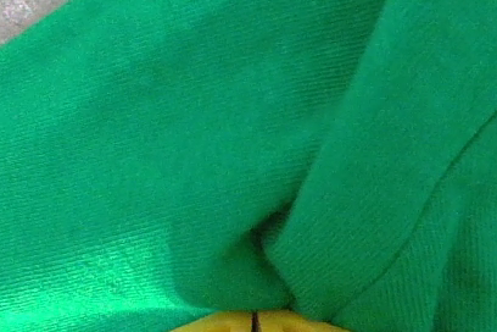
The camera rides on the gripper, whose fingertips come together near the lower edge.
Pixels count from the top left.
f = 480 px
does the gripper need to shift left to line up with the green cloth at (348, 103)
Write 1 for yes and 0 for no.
0
